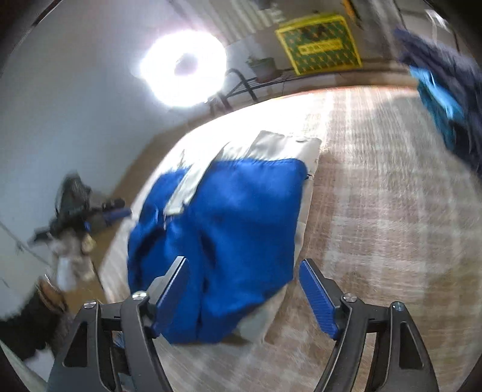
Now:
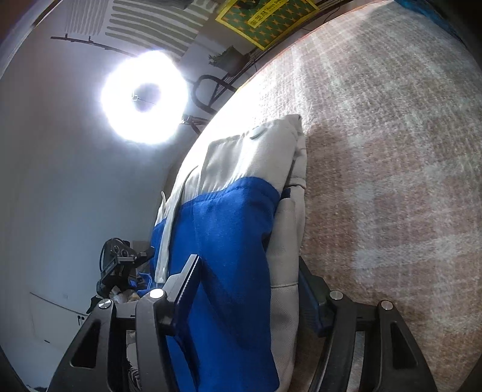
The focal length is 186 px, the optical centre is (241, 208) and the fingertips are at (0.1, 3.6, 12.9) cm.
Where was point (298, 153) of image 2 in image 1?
[315, 160]
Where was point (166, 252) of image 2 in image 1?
[191, 189]
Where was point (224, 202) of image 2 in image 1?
[278, 167]
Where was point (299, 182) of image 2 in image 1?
[312, 175]
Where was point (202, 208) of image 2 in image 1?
[251, 166]
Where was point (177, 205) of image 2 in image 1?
[213, 160]
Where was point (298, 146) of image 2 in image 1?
[316, 157]
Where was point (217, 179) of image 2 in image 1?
[264, 154]
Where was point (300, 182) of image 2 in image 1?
[312, 175]
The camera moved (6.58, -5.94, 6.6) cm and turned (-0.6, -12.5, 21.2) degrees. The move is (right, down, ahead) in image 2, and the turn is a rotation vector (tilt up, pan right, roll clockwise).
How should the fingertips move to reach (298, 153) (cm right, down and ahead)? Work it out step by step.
Match in image 1: (315, 160)
Lens distortion: too large to triangulate
Depth by eye: about 12.4 cm
Right of the camera: about 4.0 cm
Down from the camera: about -4.0 cm
Offset = (right, down, depth) - fingertips = (4.0, -4.0, 12.4) - (0.1, 3.6, 12.9) = (3.9, -7.6, -0.5) cm
Would the fingertips close on that exact spot? no
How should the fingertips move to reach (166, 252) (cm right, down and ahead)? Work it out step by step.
Match in image 1: (191, 189)
Lens distortion: small
Corrected for the turn = (191, 189) rotated by (0.6, 12.5, -21.2) degrees = (228, 199)
Shift in x = 228 - 166 = 62 px
Pixels from centre = 228 - 241 = -13 px
Depth = (focal length * move right - pixels from centre * move ahead) / shift = (186 * 6.58 - (-13) * 6.6) / 62 = (1223.88 - (-85.8)) / 62 = 1309.68 / 62 = 21.1 cm
Right of the camera: about -9.2 cm
Down from the camera: about 5.3 cm
Offset = (right, down, depth) - fingertips = (-9.2, 5.3, 21.1) - (0.1, 3.6, 12.9) = (-9.3, 1.7, 8.2) cm
Would the fingertips close on that exact spot? no
